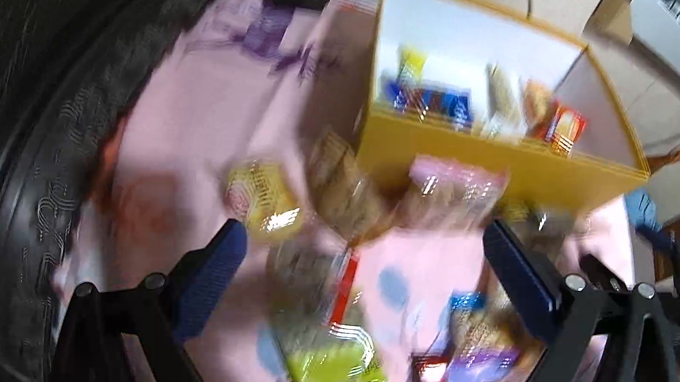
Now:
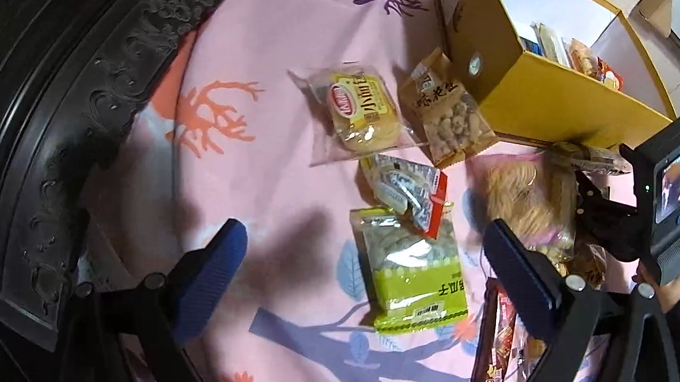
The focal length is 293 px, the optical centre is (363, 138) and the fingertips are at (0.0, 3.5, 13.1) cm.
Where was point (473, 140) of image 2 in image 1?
[372, 225]
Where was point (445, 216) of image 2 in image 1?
[353, 302]
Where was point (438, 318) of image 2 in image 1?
out of view
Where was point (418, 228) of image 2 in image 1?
[322, 316]
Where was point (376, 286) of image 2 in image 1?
[290, 366]
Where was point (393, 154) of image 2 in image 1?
[299, 242]
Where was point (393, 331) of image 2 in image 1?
out of view
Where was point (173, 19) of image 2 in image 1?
[91, 125]
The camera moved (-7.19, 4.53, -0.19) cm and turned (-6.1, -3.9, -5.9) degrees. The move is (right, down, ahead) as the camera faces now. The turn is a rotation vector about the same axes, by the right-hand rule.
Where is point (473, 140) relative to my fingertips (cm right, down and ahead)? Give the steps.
Same point in image 1: (372, 225)
Lens distortion: small
Corrected for the turn = (372, 225) rotated by (6.1, 3.9, 5.9) degrees = (384, 194)
Parallax in x = 384 - 473 = -89 px
Pixels from centre = 384 - 363 = 21 px
Depth = (focal length * move right - pixels from centre * move ahead) / parallax = (293 * (-7.19) - 21 * (-0.19)) / (-89) = (-2106.67 - (-3.99)) / (-89) = -2102.68 / (-89) = 23.6 cm
Right of the camera ~ 9.4 cm
Down from the camera ~ 0.2 cm
From the fingertips = (right, down, depth) - fingertips = (9.4, 0.2, 23.6) - (0.0, 3.5, 13.1) = (9.4, -3.3, 10.5) cm
Between the fingers? no
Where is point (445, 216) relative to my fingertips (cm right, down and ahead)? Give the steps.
Same point in image 1: (353, 302)
Lens distortion: too large to triangulate
Depth by eye ~ 22.5 cm
Right of the camera ~ 6.7 cm
Down from the camera ~ 6.4 cm
From the fingertips = (right, down, depth) - fingertips = (6.7, 6.4, 22.5) - (0.0, 3.5, 13.1) = (6.7, 2.9, 9.4) cm
Between the fingers? no
